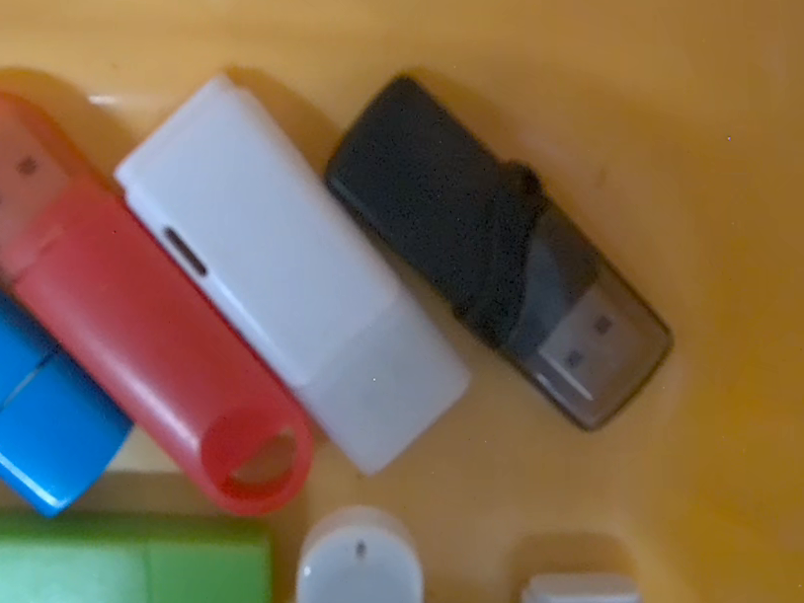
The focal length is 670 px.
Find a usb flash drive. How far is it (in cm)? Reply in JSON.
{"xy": [450, 205], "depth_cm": 8.6}
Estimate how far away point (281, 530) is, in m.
0.099
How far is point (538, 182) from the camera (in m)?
0.090
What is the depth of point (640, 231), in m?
0.099
